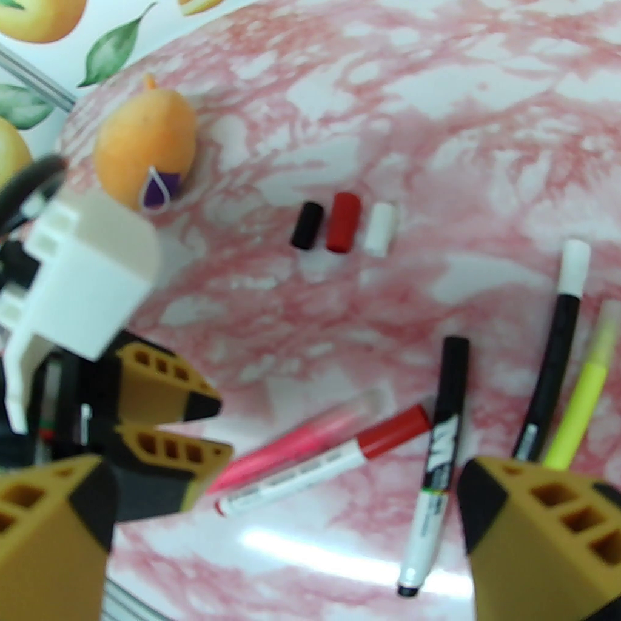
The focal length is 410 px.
Q1. Q: lateral offset of the yellow pen seen at (x=580, y=410) from the end effector's fingertips. Report lengths in cm.
A1. right by 13.9 centimetres

Q2. What is the white pen seen at (x=423, y=544)'s position relative to the fingertips, in the tool frame in cm?
A2. right by 6.6 centimetres; down by 10.2 centimetres; forward by 3.0 centimetres

Q3. If the gripper moves 6.5 centimetres in the direction it points, is it still short of the yellow pen seen at (x=580, y=410), or not?
A3. no

Q4. Measure how far the pink pen seen at (x=342, y=421) is from the gripper's fingertips. Report lengths in cm.
A4. 12.9 centimetres

Q5. whats the distance to the red-capped white marker seen at (x=380, y=438) from the gripper fingers
Report lengths in cm.
A5. 11.8 centimetres

